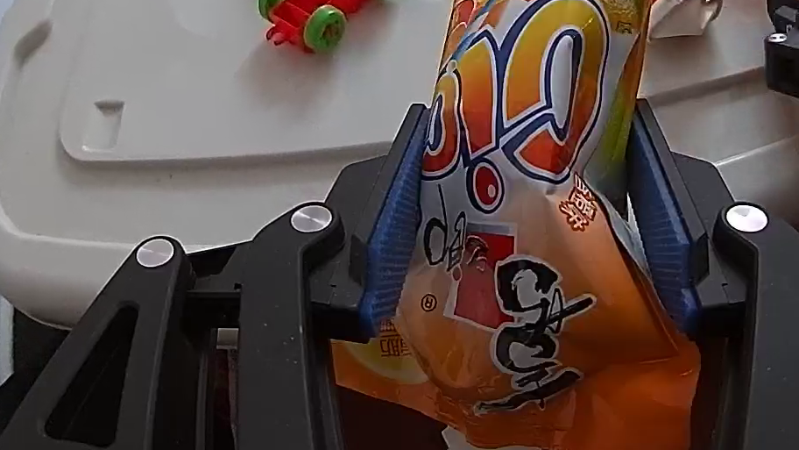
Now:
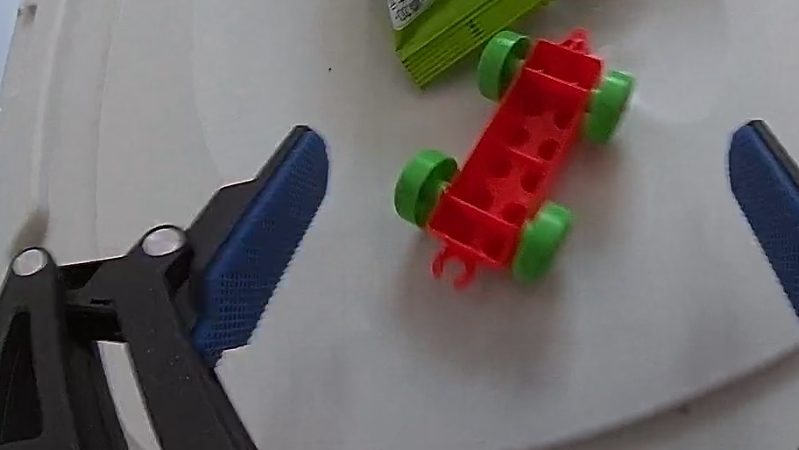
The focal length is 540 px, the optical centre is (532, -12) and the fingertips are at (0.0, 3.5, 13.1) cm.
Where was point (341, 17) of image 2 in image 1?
out of view
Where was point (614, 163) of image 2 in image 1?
[387, 12]
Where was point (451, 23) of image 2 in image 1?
out of view
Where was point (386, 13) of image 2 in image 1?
out of view
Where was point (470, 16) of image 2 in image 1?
out of view
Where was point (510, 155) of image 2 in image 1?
out of view
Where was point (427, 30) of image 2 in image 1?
out of view
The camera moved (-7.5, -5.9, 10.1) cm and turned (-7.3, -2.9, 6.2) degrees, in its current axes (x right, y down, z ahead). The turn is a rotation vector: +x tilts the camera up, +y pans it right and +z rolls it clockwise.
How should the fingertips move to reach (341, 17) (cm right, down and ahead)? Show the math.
In image 1: out of view, so can't triangulate
Depth by eye: about 16.8 cm
Right of the camera: about -6.2 cm
Down from the camera: about 0.9 cm
From the fingertips = (right, down, depth) - fingertips = (-6.2, 0.9, 16.8) - (0.0, 3.5, 13.1) = (-6.2, -2.6, 3.7) cm
Is that point where the fingertips would close? no
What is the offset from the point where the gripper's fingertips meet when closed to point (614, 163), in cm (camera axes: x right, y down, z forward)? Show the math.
In image 1: (387, 12)
Lens distortion: small
Corrected for the turn = (387, 12) rotated by (7.3, 2.9, -6.2) degrees = (416, -43)
Parallax in y = -43 - 163 = -206 px
Pixels from centre = -43 - (-12) = -31 px
Depth = (focal length * move down - pixels from centre * move ahead) / parallax = (540 * (-5.9) - (-31) * 10.1) / (-206) = (-3186 - (-313.1)) / (-206) = -2872.9 / (-206) = 13.9 cm
Right of the camera: about 2.2 cm
Down from the camera: about 4.7 cm
From the fingertips = (right, down, depth) - fingertips = (2.2, 4.7, 13.9) - (0.0, 3.5, 13.1) = (2.2, 1.2, 0.8) cm
Is that point where the fingertips would close? maybe
